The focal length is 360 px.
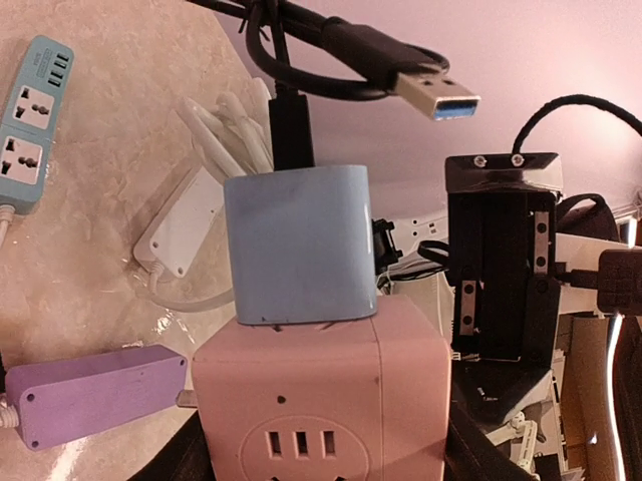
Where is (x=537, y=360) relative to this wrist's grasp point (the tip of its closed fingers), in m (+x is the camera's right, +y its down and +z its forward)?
(0.118, 0.015, 0.070)

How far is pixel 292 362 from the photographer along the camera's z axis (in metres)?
0.07

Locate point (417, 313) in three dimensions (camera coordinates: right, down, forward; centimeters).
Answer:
(2.5, 1.9, 9.0)

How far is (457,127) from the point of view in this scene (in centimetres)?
64.4

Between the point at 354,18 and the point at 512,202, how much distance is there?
1.787ft

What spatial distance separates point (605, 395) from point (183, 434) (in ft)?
17.31

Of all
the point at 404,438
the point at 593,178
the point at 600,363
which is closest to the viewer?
the point at 404,438

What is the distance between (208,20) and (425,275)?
0.74 metres

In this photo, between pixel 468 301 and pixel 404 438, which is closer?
pixel 404 438

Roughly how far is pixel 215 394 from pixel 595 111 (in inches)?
31.37

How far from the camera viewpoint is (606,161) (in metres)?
0.59

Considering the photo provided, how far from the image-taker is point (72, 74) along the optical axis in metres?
0.27

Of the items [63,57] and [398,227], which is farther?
[398,227]

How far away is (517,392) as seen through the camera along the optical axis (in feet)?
0.45

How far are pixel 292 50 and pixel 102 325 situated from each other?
1.865 ft

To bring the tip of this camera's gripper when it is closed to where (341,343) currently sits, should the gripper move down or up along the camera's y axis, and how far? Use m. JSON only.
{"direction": "up", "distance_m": 0.028}

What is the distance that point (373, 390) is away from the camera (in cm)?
7.0

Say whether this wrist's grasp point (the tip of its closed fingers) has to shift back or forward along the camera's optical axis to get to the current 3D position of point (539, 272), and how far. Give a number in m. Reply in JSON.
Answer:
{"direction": "forward", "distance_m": 0.075}

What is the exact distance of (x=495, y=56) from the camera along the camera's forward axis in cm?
53.9

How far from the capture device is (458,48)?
549 millimetres

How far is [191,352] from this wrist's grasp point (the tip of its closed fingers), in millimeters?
292

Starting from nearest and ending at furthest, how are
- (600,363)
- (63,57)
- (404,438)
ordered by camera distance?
1. (404,438)
2. (63,57)
3. (600,363)

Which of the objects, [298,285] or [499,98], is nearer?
[298,285]

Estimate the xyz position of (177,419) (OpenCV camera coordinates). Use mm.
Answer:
(-143, 176, 300)

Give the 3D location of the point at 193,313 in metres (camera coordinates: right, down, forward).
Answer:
(-0.139, 0.078, 0.360)

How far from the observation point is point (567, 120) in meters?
0.57

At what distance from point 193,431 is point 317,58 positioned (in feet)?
2.16
